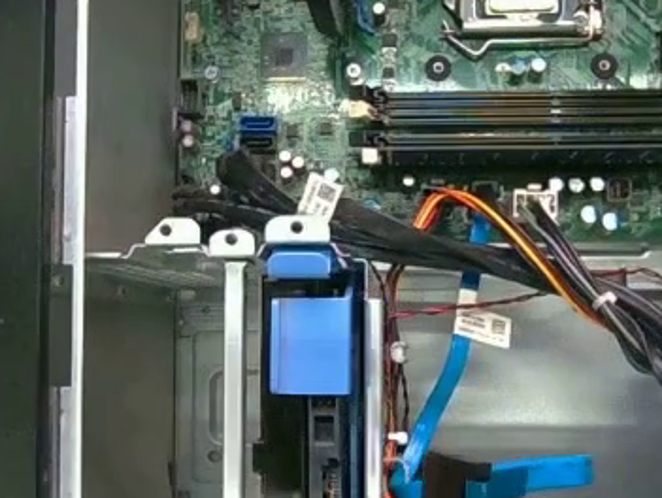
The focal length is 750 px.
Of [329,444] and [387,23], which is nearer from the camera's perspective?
[329,444]

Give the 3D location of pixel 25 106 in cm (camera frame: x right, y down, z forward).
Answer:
(-7.9, -3.6, 19.9)

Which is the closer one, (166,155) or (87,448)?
(87,448)

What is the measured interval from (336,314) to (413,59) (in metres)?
0.188

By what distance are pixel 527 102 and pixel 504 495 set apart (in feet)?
0.715

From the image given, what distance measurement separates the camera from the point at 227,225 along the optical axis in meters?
0.325

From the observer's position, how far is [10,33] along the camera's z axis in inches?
7.94

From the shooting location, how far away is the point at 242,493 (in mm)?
203

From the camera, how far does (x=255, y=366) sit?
21.8 centimetres

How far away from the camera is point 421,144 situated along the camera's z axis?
33.5 centimetres

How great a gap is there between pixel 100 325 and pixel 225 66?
0.503ft

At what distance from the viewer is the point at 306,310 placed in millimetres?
203

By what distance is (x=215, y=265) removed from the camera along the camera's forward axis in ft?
0.777

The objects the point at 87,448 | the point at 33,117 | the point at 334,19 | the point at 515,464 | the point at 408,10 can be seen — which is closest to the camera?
the point at 515,464

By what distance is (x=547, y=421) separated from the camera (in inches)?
13.57

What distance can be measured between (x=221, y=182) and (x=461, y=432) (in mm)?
161

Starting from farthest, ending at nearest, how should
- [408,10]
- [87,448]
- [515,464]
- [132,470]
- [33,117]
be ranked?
[408,10]
[132,470]
[87,448]
[33,117]
[515,464]

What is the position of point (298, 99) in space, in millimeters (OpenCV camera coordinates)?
(-15, -69, 356)

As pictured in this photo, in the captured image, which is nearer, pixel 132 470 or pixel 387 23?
pixel 132 470

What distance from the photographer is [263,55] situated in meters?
0.360

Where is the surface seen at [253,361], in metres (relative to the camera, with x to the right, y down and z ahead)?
(-0.022, 0.033, 0.218)

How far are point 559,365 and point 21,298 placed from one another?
24.6 centimetres

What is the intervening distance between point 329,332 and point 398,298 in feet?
0.484
